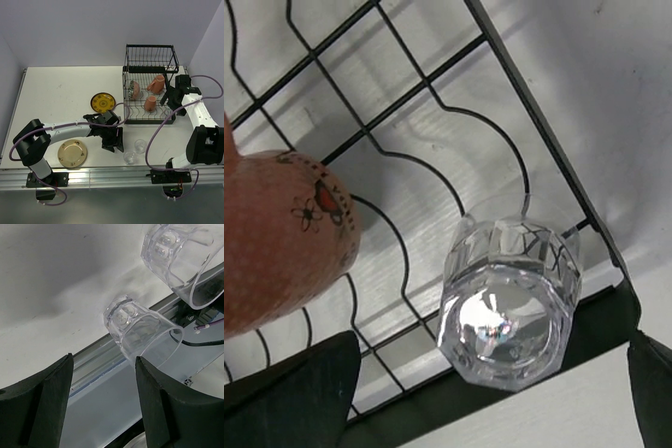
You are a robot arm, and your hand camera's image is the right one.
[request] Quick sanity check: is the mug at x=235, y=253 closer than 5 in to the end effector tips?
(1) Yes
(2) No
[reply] 1
